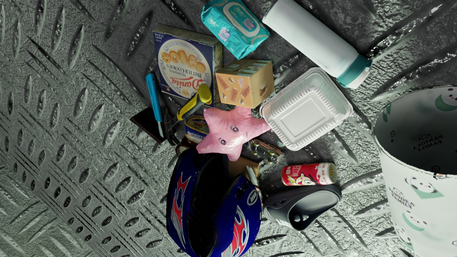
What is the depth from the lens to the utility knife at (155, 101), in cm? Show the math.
Edges: (148, 73), (164, 137)
Physical span across the line of sight ~ 19.6 cm
Span in the image = sqrt((164 - 148)**2 + (137 - 73)**2) = 66 px
Focal length ~ 330 px
Depth = focal length * physical span / span in the image = 330 * 19.6 / 66 = 98.0 cm
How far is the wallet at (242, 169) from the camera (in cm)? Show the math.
Edges: (228, 165), (259, 169)
Physical span across the line of sight ~ 9.4 cm
Span in the image = sqrt((259 - 228)**2 + (169 - 165)**2) = 31 px
Depth = focal length * physical span / span in the image = 330 * 9.4 / 31 = 100.1 cm
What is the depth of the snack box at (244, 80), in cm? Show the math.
Edges: (217, 84), (274, 84)
Physical span across the line of sight ~ 13.0 cm
Span in the image = 274 - 217 = 57 px
Depth = focal length * physical span / span in the image = 330 * 13.0 / 57 = 75.3 cm
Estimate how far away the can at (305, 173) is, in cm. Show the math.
Edges: (281, 175), (337, 173)
Physical span across the line of sight ~ 14.3 cm
Span in the image = sqrt((337 - 281)**2 + (175 - 173)**2) = 56 px
Depth = focal length * physical span / span in the image = 330 * 14.3 / 56 = 84.3 cm
